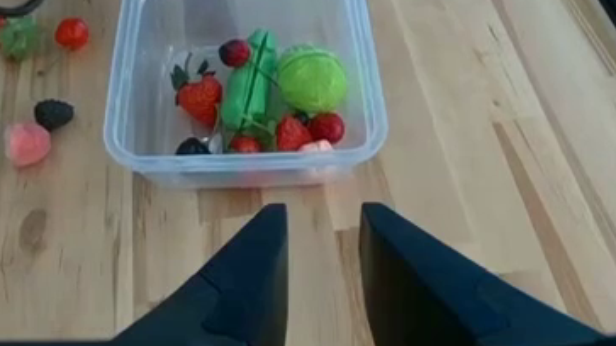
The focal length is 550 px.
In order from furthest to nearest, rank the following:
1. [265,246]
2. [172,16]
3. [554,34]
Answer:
[554,34], [172,16], [265,246]

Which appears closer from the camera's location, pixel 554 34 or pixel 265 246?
pixel 265 246

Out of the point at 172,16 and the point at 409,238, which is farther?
the point at 172,16

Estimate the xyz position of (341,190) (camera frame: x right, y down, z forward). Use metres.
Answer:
(0.023, 0.012, 0.385)

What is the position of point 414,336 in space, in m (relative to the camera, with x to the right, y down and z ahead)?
(0.014, 0.022, 0.077)

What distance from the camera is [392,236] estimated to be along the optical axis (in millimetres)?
89

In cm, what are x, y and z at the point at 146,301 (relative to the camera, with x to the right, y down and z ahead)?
(-10.0, 7.9, 34.1)

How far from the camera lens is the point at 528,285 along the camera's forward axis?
14.25 inches

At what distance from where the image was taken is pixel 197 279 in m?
0.074

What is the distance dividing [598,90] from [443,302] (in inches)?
17.13

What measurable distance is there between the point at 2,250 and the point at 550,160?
1.256ft

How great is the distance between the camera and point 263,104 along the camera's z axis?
0.379m

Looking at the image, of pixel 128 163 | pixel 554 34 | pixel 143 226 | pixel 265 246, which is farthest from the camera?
pixel 554 34

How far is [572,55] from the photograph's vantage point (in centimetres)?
45.6

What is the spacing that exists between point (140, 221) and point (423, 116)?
220 millimetres

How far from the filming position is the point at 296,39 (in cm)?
44.8

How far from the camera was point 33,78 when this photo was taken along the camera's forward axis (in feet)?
1.355

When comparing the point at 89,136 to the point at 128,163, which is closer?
the point at 128,163

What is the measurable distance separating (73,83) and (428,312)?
405 mm

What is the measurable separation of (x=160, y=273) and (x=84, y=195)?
80 millimetres

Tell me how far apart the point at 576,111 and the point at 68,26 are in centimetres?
39.9

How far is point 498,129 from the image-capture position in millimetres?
417

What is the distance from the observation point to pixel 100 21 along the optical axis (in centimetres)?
44.5
